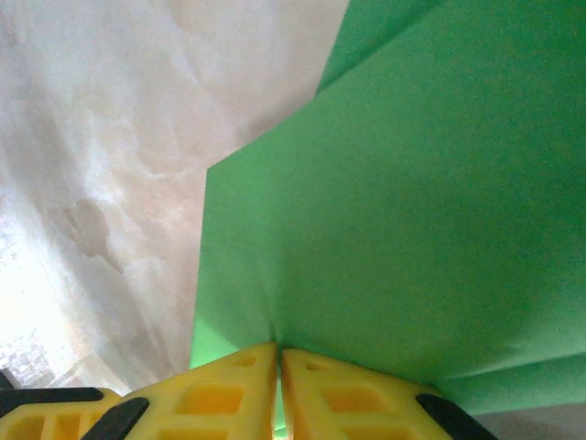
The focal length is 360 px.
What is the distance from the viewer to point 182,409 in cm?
6.4

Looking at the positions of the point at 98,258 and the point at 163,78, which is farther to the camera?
the point at 98,258

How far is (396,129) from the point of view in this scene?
0.204 ft

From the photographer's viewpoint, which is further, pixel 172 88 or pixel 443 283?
pixel 172 88

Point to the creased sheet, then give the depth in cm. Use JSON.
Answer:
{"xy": [394, 183], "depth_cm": 6.6}

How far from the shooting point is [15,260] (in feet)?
0.785

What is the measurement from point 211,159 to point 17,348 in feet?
1.200

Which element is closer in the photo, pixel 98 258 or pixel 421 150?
pixel 421 150

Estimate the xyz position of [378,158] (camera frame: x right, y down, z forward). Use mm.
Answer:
(16, -12, 66)

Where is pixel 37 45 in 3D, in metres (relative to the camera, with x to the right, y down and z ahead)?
(-0.090, -0.063, 0.125)

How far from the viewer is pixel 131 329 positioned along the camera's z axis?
0.488 ft

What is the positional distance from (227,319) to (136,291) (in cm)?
4.7

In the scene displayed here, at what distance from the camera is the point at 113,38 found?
3.79 inches

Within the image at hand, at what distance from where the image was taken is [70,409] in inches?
5.07

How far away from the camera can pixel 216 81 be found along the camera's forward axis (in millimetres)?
78

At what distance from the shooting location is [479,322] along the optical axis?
63 mm

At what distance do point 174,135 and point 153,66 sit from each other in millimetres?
17

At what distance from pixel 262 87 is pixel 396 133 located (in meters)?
0.028
